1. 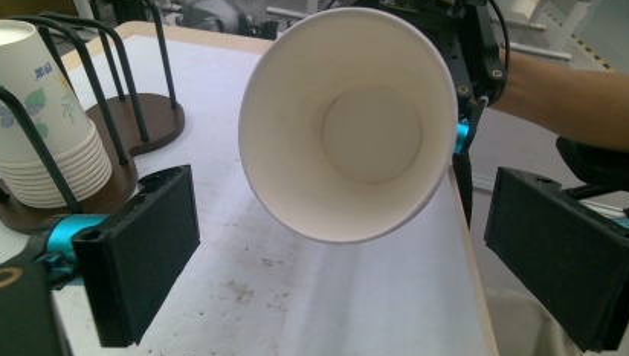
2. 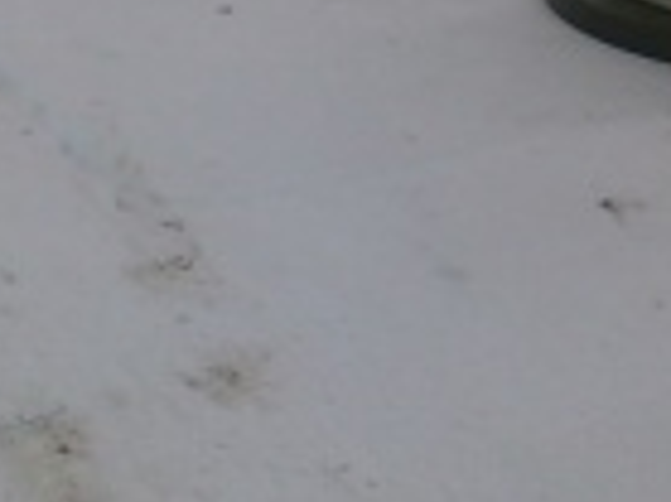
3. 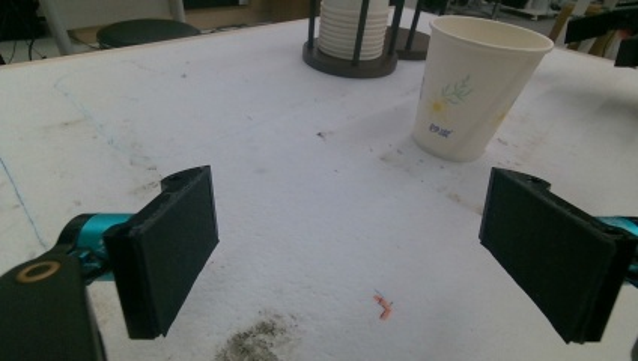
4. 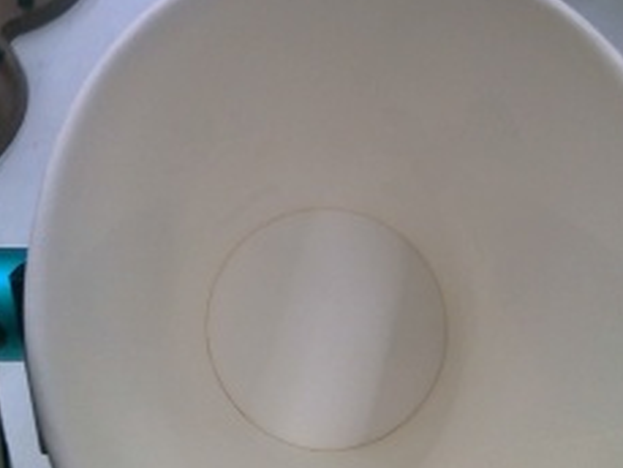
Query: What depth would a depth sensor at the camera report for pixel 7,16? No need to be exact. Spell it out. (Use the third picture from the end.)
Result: Thirty-three centimetres.
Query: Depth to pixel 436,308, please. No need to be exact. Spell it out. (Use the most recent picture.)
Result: Eleven centimetres.
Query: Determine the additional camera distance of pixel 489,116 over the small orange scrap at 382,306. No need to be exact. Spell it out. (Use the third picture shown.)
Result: Seven centimetres.
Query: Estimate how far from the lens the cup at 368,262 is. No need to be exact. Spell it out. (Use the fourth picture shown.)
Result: Eleven centimetres.
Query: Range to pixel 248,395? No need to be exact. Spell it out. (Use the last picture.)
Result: Ten centimetres.
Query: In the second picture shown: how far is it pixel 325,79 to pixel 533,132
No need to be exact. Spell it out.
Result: Six centimetres.
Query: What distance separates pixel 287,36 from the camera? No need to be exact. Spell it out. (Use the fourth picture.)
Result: Nine centimetres.
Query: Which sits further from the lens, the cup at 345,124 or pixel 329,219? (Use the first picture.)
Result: The cup at 345,124.
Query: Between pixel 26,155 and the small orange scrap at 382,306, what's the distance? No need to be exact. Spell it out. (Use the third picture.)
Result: Twenty-two centimetres.
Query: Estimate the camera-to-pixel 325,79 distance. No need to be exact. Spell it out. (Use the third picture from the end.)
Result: Thirty-two centimetres.
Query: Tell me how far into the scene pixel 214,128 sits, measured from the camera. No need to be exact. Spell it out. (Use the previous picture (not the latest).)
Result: Twenty-four centimetres.
